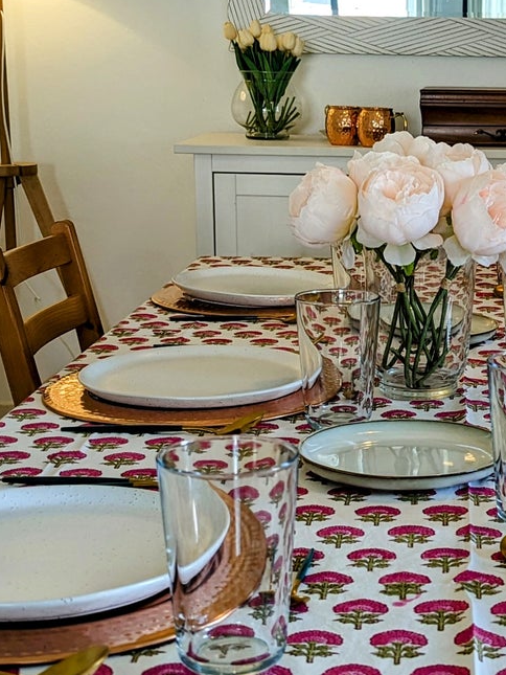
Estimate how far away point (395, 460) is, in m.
1.367
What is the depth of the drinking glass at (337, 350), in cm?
153.4
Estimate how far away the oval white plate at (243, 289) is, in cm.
219.1
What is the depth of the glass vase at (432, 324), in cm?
155.1
